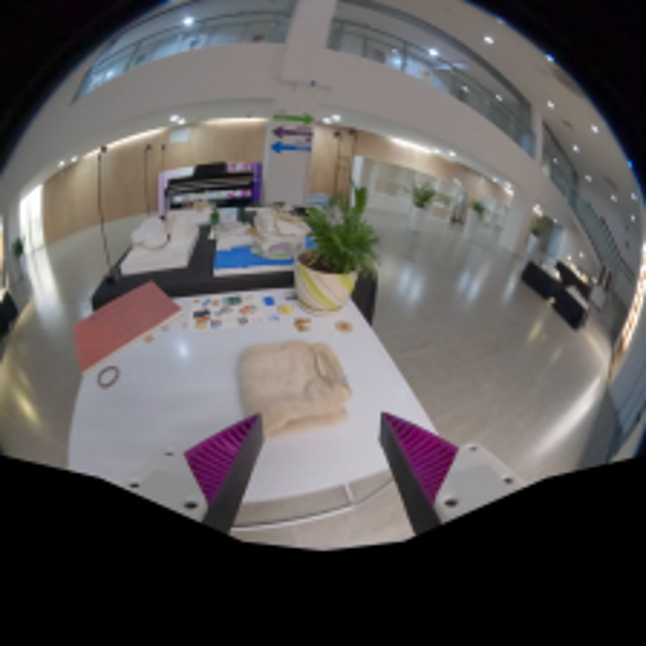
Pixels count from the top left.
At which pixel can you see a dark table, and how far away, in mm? (x=180, y=284), 819 millimetres
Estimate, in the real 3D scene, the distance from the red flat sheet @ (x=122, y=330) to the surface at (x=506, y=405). Just about 2364 millimetres.
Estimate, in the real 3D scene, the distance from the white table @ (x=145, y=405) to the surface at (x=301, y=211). They're about 1595 millimetres apart.
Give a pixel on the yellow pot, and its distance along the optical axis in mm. (x=333, y=266), 695 millimetres
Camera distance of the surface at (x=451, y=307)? About 2620 millimetres.
